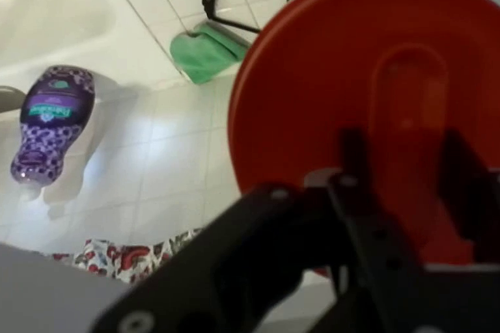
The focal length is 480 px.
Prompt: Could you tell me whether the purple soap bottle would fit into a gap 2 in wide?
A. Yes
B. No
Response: B.

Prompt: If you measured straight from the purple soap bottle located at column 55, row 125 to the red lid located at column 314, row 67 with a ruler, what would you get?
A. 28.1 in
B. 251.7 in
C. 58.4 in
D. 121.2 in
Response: A.

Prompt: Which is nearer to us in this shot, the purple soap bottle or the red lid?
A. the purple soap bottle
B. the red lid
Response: B.

